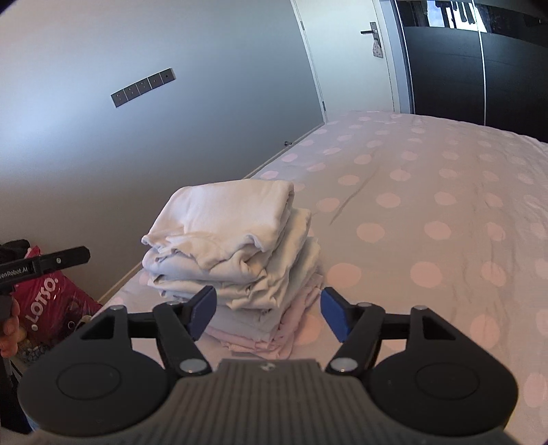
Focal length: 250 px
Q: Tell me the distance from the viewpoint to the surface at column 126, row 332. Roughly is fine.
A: 7 centimetres, roughly.
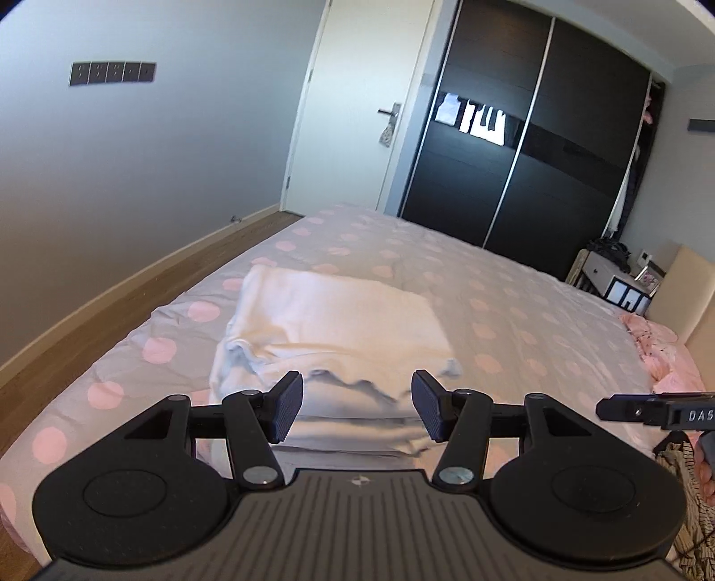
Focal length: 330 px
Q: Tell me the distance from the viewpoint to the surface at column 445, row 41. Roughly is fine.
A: 181 centimetres, roughly.
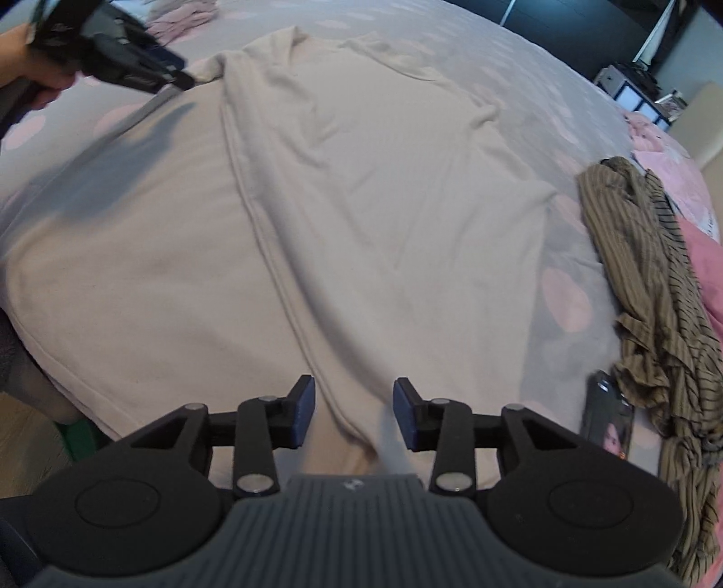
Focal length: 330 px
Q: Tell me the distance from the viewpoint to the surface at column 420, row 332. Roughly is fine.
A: 22 centimetres, roughly.
